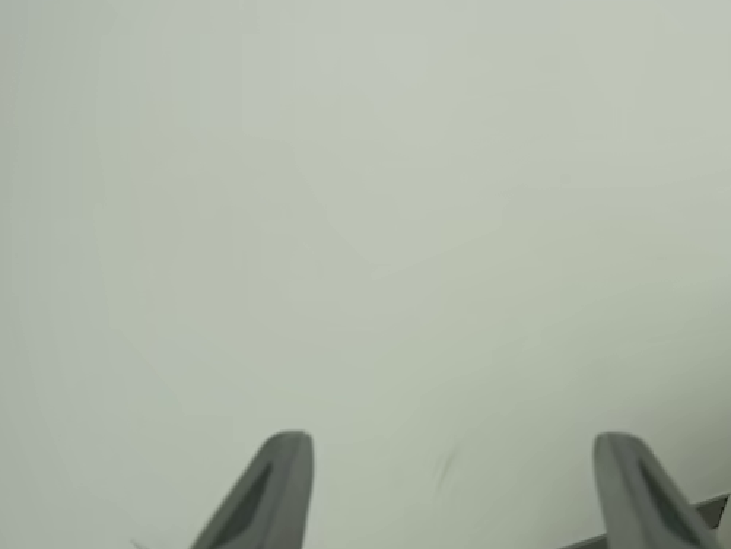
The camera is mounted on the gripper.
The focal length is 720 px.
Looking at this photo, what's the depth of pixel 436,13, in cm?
56.7 cm

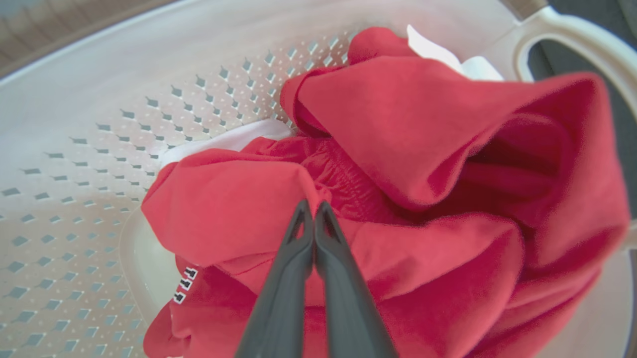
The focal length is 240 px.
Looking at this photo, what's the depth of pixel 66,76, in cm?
10.2 cm

